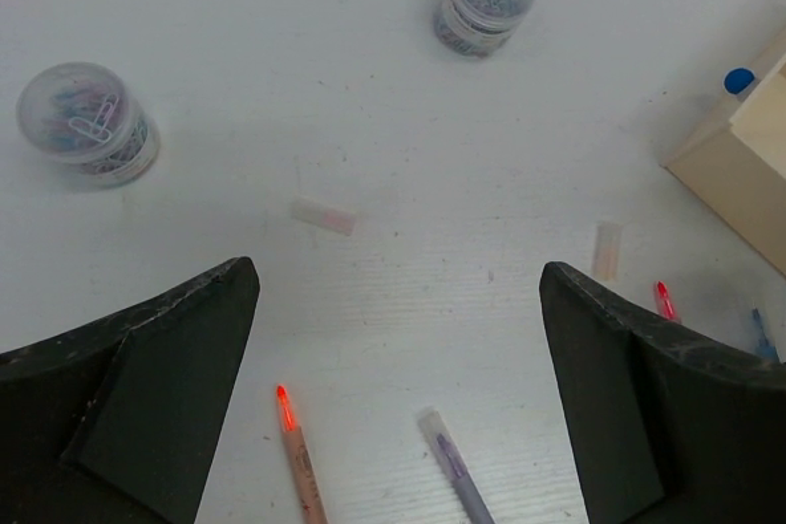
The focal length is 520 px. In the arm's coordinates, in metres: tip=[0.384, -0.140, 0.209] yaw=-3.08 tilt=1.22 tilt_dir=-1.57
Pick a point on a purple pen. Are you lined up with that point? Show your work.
Purple pen: pixel (432, 426)
Going straight down, the gripper lands at: (356, 337)
Error right in the picture ≈ 0.049 m
Error up in the picture ≈ -0.053 m
Picture right, in the arm's axes = (cos(yaw), sin(yaw)) = (cos(-3.08), sin(-3.08)) = (-0.998, -0.062)
Picture up, in the arm's axes = (-sin(yaw), cos(yaw)) = (0.062, -0.998)
Move = error right * picture right + error up * picture up = 0.049 * (-0.998, -0.062) + (-0.053) * (0.062, -0.998) = (-0.052, 0.050) m
New position = tip + move = (0.384, -0.140) + (-0.052, 0.050) = (0.332, -0.090) m
Length of the move = sqrt((-0.052)^2 + 0.050^2) = 0.072 m
Lined up (within 0.02 m)? 0.072 >= 0.02, so no
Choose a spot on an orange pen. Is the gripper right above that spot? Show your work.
Orange pen: pixel (294, 437)
Going straight down, the gripper lands at: (356, 337)
Error right in the picture ≈ -0.034 m
Error up in the picture ≈ -0.058 m
Picture right, in the arm's axes = (cos(yaw), sin(yaw)) = (cos(-3.08), sin(-3.08)) = (-0.998, -0.062)
Picture up, in the arm's axes = (-sin(yaw), cos(yaw)) = (0.062, -0.998)
Move = error right * picture right + error up * picture up = -0.034 * (-0.998, -0.062) + (-0.058) * (0.062, -0.998) = (0.030, 0.060) m
New position = tip + move = (0.384, -0.140) + (0.030, 0.060) = (0.414, -0.080) m
Length of the move = sqrt(0.030^2 + 0.060^2) = 0.067 m
Lined up (within 0.02 m)? 0.067 >= 0.02, so no
